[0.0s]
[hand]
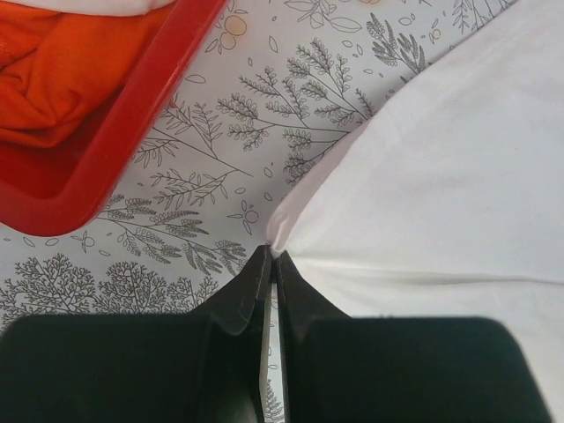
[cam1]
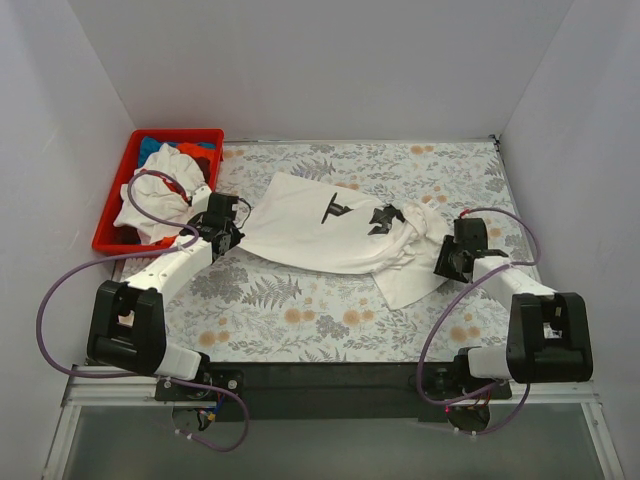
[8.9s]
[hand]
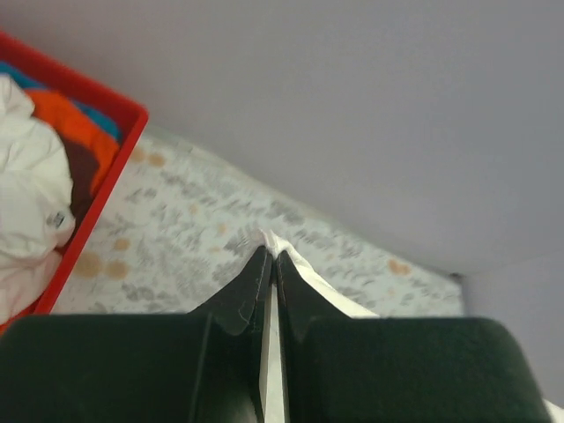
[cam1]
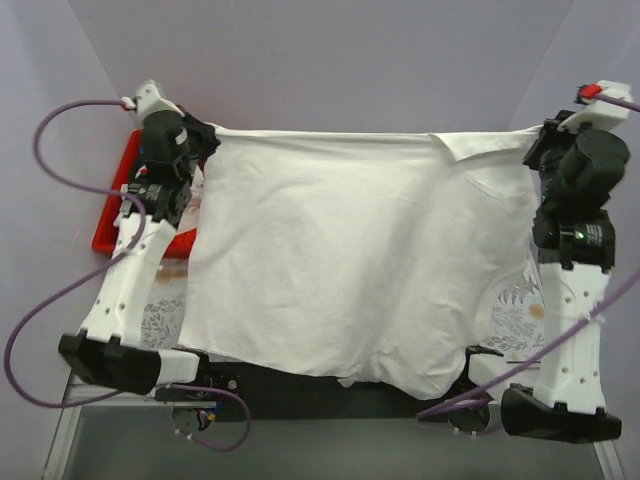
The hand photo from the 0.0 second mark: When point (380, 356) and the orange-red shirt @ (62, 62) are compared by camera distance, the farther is the orange-red shirt @ (62, 62).
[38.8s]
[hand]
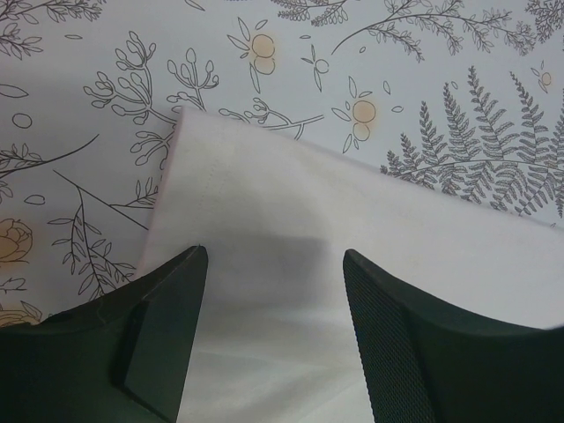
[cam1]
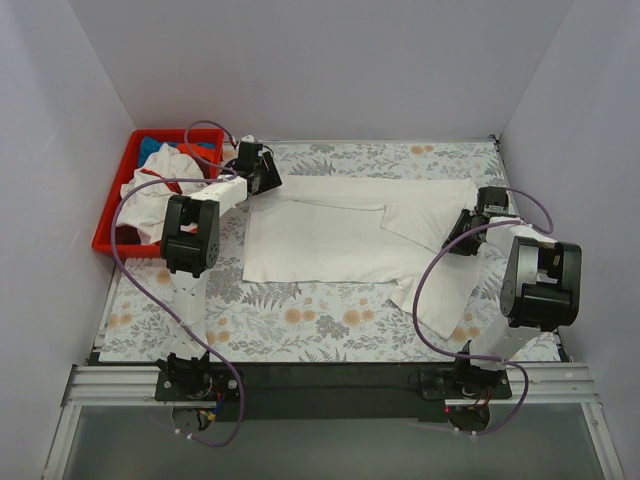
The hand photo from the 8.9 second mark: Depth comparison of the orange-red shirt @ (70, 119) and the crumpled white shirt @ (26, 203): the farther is the orange-red shirt.
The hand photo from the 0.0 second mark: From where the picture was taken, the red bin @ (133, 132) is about 0.126 m away.
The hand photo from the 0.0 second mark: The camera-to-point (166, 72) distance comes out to 0.125 m.
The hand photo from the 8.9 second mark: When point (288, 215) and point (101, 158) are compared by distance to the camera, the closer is point (101, 158).
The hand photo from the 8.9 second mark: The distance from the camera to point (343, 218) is 0.774 m.
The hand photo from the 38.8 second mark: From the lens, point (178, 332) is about 0.113 m away.
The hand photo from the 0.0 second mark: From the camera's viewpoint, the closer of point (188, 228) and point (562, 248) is point (188, 228).
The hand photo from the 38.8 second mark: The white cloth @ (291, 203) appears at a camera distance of 0.162 m.
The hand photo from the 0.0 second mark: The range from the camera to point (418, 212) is 0.235 m.
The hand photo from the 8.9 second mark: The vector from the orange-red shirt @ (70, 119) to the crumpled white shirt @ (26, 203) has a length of 0.178 m.
